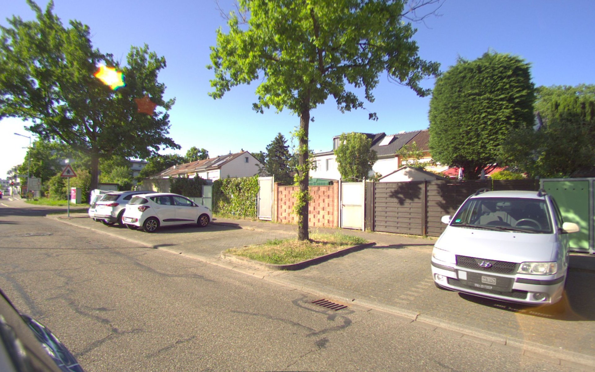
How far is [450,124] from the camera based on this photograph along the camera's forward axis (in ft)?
49.7

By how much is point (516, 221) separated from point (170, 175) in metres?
75.3

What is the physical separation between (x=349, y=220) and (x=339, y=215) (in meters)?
0.44

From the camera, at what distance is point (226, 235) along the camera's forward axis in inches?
520

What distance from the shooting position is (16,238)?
1132 cm

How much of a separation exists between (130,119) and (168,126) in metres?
3.17

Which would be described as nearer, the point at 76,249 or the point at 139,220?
the point at 76,249

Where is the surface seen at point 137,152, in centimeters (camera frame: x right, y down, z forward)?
(-1083, -216, 2151)

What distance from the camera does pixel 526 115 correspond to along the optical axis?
556 inches

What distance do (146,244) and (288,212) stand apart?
609 centimetres

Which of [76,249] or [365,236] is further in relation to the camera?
[365,236]

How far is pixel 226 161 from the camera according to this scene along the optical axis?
5552 centimetres

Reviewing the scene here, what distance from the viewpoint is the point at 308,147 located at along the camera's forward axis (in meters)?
8.60

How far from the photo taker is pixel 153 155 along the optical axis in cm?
2224

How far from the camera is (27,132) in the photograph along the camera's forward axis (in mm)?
19456

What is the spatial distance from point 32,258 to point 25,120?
1742cm

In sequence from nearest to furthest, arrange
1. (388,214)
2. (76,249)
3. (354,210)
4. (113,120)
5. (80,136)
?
(76,249), (388,214), (354,210), (113,120), (80,136)

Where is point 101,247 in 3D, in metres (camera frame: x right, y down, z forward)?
(-6.26, 1.99, 10.10)

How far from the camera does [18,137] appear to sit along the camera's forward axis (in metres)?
40.3

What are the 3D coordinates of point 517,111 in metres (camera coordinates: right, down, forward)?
(10.38, -3.32, 14.29)

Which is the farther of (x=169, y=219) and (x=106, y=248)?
(x=169, y=219)

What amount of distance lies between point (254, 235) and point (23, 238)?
8411mm

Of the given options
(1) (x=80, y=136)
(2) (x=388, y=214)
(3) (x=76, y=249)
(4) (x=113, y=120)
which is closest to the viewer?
(3) (x=76, y=249)
